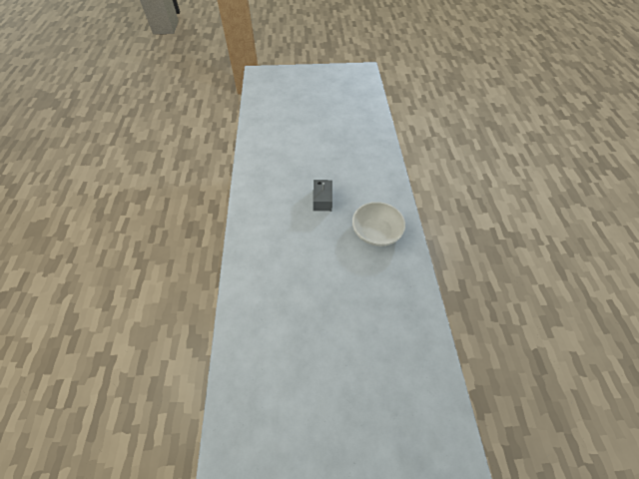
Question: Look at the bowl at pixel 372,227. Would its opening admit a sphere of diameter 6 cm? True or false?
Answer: true

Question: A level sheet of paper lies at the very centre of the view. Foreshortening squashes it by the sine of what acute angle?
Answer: 56°

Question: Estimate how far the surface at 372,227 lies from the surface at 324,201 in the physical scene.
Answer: 14 cm

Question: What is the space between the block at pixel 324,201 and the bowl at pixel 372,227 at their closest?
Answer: 7 cm

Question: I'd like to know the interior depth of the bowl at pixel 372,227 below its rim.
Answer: 3 cm

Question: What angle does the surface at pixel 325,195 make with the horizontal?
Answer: 0°

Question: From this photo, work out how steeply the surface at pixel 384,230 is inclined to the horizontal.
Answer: 0°

